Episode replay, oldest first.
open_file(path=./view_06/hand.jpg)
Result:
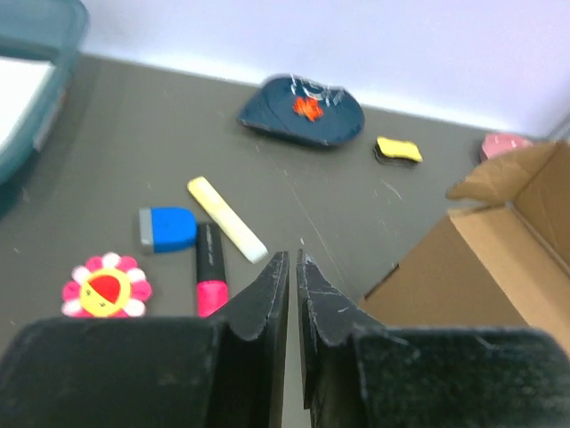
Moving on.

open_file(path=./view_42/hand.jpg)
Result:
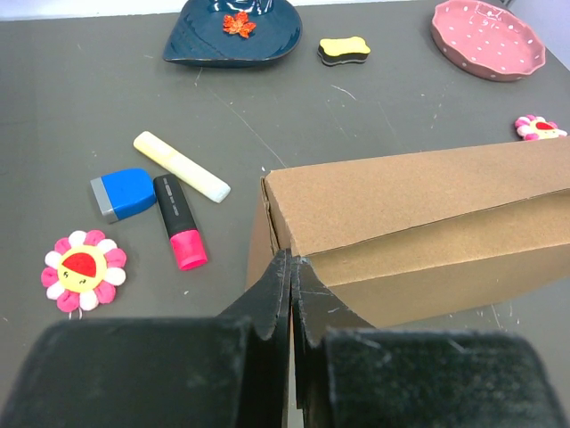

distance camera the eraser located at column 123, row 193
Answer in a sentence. The camera sees the eraser located at column 123, row 193 at a depth of 13 inches.
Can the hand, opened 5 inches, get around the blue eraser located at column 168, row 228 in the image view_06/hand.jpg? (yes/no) Yes.
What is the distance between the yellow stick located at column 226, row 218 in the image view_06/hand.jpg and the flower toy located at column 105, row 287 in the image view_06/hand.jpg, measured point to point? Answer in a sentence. The direct distance between the yellow stick located at column 226, row 218 in the image view_06/hand.jpg and the flower toy located at column 105, row 287 in the image view_06/hand.jpg works out to 5 inches.
